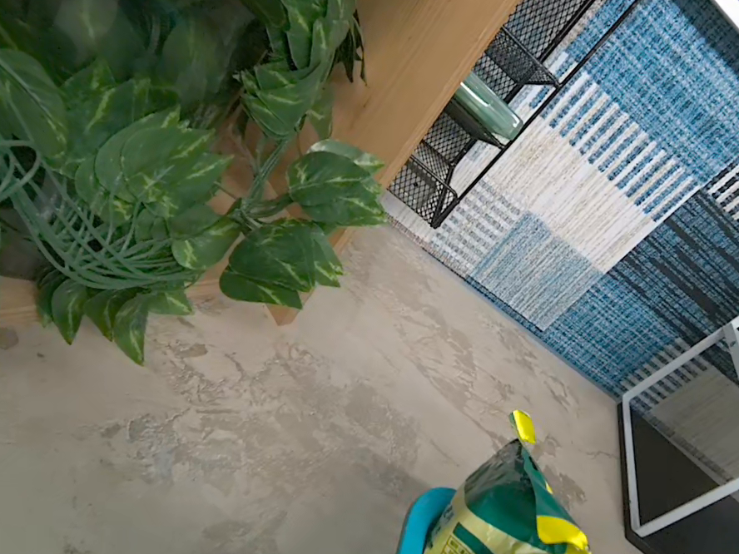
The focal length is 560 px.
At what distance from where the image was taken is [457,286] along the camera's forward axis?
660mm

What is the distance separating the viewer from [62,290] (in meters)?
0.284

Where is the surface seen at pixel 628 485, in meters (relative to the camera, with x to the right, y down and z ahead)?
(0.302, 0.228, 0.601)

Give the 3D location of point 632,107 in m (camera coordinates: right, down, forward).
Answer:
(0.276, -0.166, 0.561)

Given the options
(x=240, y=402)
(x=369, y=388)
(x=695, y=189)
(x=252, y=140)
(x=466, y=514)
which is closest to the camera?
(x=466, y=514)

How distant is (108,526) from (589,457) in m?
0.485

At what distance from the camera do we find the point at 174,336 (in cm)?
40.9

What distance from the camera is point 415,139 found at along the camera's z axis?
353mm

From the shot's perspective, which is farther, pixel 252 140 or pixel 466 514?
pixel 252 140

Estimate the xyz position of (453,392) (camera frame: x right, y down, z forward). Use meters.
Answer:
(0.083, 0.106, 0.537)

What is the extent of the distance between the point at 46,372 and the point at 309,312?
203 millimetres

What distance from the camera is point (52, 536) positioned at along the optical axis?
29.5 centimetres

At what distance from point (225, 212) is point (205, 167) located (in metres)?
0.033

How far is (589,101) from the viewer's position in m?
0.570

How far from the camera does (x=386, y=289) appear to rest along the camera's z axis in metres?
0.586

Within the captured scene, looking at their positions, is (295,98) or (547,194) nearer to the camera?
(295,98)

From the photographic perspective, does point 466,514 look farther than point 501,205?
No

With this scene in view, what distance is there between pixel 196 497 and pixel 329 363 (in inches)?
6.20

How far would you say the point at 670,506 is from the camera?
60.7 cm

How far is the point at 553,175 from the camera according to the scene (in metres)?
0.618

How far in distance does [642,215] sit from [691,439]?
1.159 ft

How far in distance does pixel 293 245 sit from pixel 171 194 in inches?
2.20

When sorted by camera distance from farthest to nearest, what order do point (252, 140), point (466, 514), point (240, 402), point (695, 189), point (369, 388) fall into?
1. point (695, 189)
2. point (369, 388)
3. point (240, 402)
4. point (252, 140)
5. point (466, 514)
